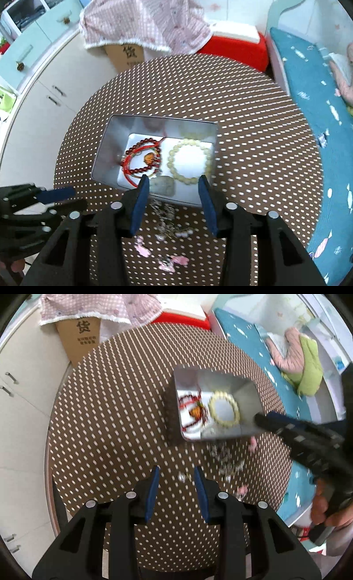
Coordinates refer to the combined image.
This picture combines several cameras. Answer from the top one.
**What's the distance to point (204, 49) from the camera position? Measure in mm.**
Somewhere near 983 mm.

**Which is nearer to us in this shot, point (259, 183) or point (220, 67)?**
Point (259, 183) is nearer the lens.

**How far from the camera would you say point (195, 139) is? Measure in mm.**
215 mm or so.

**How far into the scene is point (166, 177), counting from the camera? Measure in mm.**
About 205 mm.

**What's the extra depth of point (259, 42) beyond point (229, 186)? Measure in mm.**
Looks like 594 mm.

